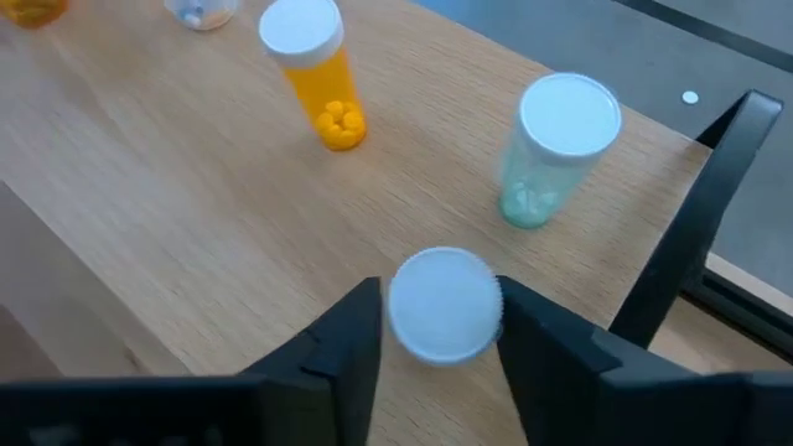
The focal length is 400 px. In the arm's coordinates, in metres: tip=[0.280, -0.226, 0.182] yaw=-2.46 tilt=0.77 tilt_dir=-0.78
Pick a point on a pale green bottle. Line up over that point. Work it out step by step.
Pale green bottle: at (554, 155)
Going straight down, the gripper lands at: (441, 292)
Error right in the picture ≈ 0.031 m
Error up in the picture ≈ 0.032 m
Picture right, in the arm's axes = (cos(yaw), sin(yaw)) = (cos(-2.46), sin(-2.46)) = (-0.777, -0.630)
Picture up, in the arm's axes = (-sin(yaw), cos(yaw)) = (0.630, -0.777)
Move = error right × picture right + error up × picture up = 0.031 × (-0.777, -0.630) + 0.032 × (0.630, -0.777) = (-0.004, -0.044) m
Goal = tip + move = (0.280, -0.226) + (-0.004, -0.044) = (0.276, -0.270) m
Distance to move = √((-0.004)² + (-0.044)²) = 0.044 m
Lined up to begin with (within 0.02 m)? 0.044 ≥ 0.02, so no
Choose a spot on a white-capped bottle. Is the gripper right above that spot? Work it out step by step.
White-capped bottle: at (444, 304)
Going straight down, the gripper lands at: (441, 292)
Error right in the picture ≈ 0.001 m
Error up in the picture ≈ -0.007 m
Picture right, in the arm's axes = (cos(yaw), sin(yaw)) = (cos(-2.46), sin(-2.46)) = (-0.777, -0.630)
Picture up, in the arm's axes = (-sin(yaw), cos(yaw)) = (0.630, -0.777)
Move = error right × picture right + error up × picture up = 0.001 × (-0.777, -0.630) + (-0.007) × (0.630, -0.777) = (-0.005, 0.005) m
Goal = tip + move = (0.280, -0.226) + (-0.005, 0.005) = (0.275, -0.221) m
Distance to move = √((-0.005)² + 0.005²) = 0.007 m
Lined up (within 0.02 m)? 0.007 < 0.02, so yes
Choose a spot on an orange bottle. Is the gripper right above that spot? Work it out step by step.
Orange bottle: at (312, 74)
Going straight down, the gripper lands at: (441, 292)
Error right in the picture ≈ -0.039 m
Error up in the picture ≈ 0.072 m
Picture right, in the arm's axes = (cos(yaw), sin(yaw)) = (cos(-2.46), sin(-2.46)) = (-0.777, -0.630)
Picture up, in the arm's axes = (-sin(yaw), cos(yaw)) = (0.630, -0.777)
Move = error right × picture right + error up × picture up = -0.039 × (-0.777, -0.630) + 0.072 × (0.630, -0.777) = (0.076, -0.031) m
Goal = tip + move = (0.280, -0.226) + (0.076, -0.031) = (0.356, -0.257) m
Distance to move = √(0.076² + (-0.031)²) = 0.082 m
Lined up (within 0.02 m)? 0.082 ≥ 0.02, so no
